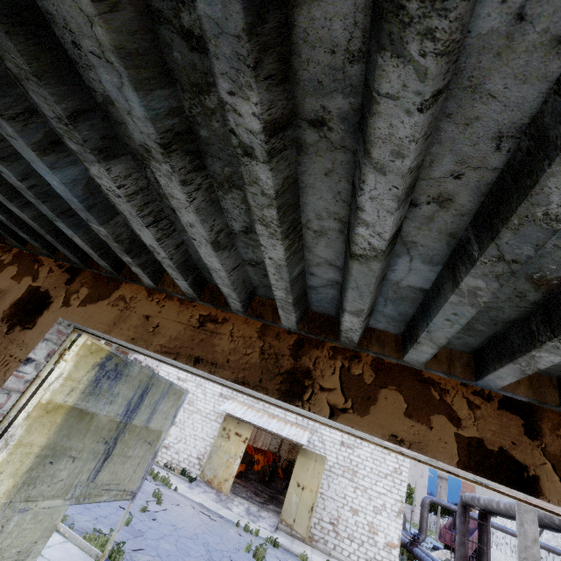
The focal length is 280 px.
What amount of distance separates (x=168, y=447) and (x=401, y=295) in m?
22.4

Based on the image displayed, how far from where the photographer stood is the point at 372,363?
2373mm

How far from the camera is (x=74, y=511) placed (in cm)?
849

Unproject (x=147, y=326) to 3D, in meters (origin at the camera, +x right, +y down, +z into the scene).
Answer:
(-1.34, 0.46, 2.83)

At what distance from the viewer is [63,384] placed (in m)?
3.17

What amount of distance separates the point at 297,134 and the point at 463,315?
49.5 inches

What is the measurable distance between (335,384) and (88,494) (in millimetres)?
3893

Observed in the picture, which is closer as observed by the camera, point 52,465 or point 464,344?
point 464,344

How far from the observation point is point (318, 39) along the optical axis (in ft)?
2.92

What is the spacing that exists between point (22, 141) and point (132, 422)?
3.99 m

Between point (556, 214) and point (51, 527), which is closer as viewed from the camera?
point (556, 214)

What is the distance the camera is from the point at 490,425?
6.67 ft

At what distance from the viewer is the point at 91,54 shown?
103 centimetres

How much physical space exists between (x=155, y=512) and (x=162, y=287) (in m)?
12.4

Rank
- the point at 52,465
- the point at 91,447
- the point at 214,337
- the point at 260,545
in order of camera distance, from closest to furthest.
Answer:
1. the point at 214,337
2. the point at 52,465
3. the point at 91,447
4. the point at 260,545

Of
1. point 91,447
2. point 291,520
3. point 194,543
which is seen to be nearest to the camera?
point 91,447

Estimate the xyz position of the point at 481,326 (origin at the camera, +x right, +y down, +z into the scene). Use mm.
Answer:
(1298, 297, 1810)

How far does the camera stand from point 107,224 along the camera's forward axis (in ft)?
7.38

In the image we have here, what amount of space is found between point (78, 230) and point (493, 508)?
63.0ft

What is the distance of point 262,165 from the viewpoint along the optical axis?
1.17 meters

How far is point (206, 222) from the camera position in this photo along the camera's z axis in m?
1.71

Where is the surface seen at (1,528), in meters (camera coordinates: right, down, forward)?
(-2.85, 2.52, 2.86)
